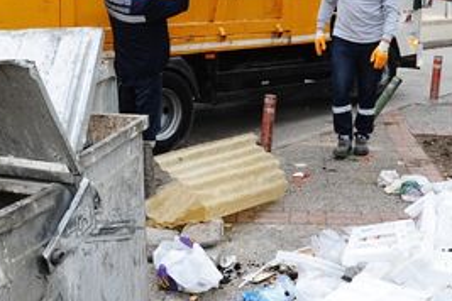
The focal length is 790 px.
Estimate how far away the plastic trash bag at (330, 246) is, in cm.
456.4
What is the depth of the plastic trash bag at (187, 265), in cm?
418.4
